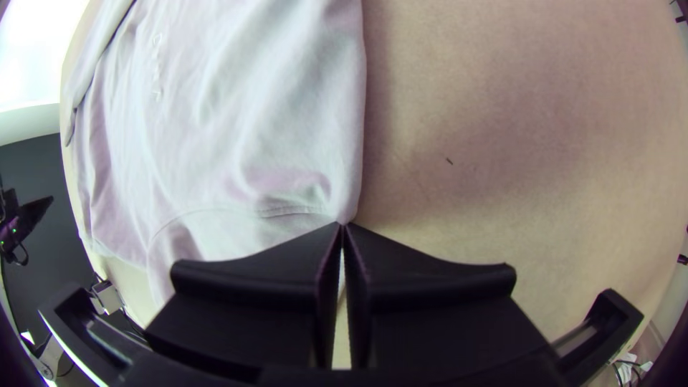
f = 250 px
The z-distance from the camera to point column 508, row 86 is 8.4 cm.
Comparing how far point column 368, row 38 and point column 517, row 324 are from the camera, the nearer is point column 517, row 324.
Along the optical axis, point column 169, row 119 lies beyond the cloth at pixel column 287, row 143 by 2.9 cm.
